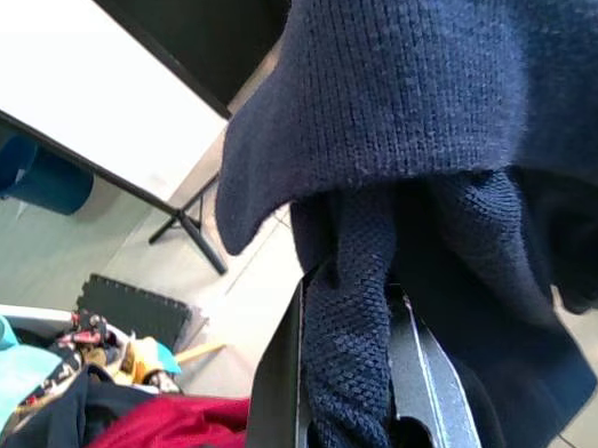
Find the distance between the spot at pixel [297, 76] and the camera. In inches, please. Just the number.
3.1
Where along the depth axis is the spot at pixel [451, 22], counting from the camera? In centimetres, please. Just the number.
7.1
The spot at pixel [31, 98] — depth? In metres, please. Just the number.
1.000
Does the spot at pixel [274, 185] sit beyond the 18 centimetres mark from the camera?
nope
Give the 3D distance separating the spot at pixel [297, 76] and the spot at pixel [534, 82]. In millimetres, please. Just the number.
48
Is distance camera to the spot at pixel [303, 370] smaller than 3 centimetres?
nope
